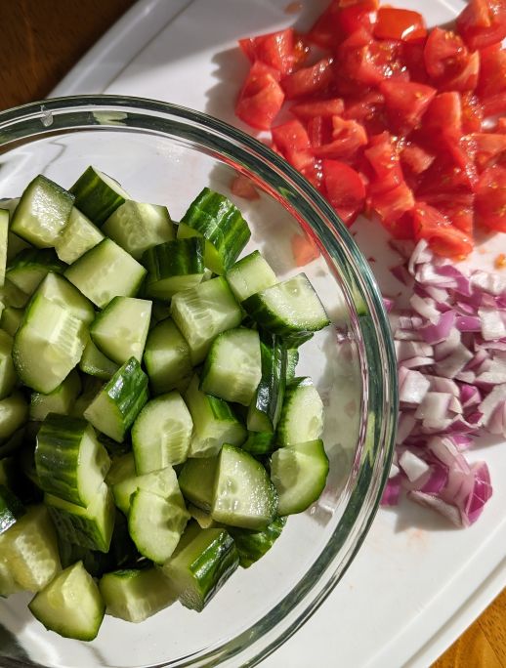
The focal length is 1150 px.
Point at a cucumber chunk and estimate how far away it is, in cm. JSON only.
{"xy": [47, 345], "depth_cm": 37.4}
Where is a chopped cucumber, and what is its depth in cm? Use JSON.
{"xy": [205, 314], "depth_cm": 38.7}
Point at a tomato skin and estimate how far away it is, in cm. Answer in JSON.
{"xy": [260, 97], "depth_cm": 46.9}
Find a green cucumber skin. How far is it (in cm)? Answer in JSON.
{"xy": [219, 226], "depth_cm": 40.3}
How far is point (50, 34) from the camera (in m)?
0.484
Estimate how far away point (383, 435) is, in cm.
41.7
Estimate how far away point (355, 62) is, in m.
0.472
